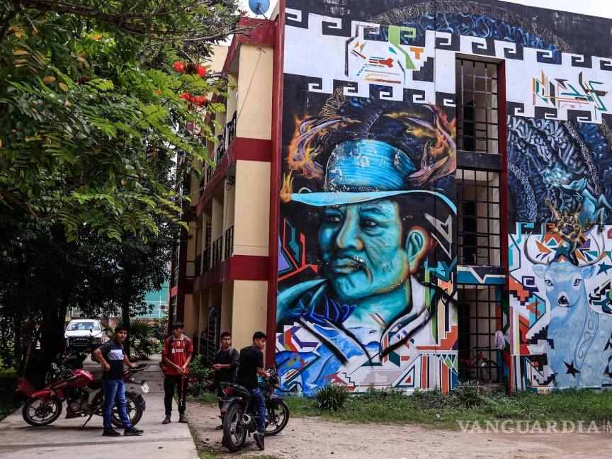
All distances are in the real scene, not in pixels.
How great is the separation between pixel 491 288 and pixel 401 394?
427 cm

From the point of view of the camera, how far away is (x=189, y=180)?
23.8 metres

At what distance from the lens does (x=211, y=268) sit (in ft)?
57.9

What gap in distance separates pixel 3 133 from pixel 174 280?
22.8 metres

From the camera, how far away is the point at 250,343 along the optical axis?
1372cm

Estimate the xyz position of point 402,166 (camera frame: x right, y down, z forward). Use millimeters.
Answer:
(2291, -1503, 14465)

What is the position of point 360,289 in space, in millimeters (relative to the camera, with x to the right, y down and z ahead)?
(1244, 1357, 13820)

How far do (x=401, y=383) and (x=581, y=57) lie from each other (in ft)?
31.9

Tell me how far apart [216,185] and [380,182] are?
220 inches

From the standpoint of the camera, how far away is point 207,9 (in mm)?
7709

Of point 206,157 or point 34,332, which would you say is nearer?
point 206,157

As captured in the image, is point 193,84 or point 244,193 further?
point 244,193

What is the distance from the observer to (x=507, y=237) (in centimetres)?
1500

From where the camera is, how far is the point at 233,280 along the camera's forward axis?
14.0 meters

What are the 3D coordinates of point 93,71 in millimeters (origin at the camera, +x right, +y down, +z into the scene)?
(-2985, -2210, 8505)

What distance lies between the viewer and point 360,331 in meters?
13.7

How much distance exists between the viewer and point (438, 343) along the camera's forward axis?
1418 centimetres

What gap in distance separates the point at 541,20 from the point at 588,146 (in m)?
3.52

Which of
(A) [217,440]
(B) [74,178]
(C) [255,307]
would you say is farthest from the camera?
(C) [255,307]

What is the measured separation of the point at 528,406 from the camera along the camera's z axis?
42.5 ft

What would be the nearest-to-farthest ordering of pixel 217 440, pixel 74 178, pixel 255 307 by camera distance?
pixel 74 178 → pixel 217 440 → pixel 255 307

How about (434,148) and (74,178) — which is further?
(434,148)

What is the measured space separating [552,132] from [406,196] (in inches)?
175
